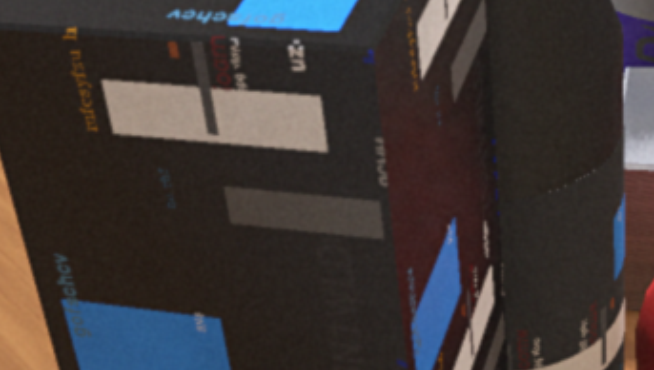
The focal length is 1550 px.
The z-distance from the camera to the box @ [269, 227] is 24.8 cm.
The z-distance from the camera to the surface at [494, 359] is 32.6 cm.
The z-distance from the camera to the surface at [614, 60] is 32.6 cm.
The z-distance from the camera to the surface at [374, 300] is 25.0 cm.
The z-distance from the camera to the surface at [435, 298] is 27.1 cm.
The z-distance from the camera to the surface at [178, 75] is 23.5 cm.
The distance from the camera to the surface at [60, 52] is 23.9 cm.
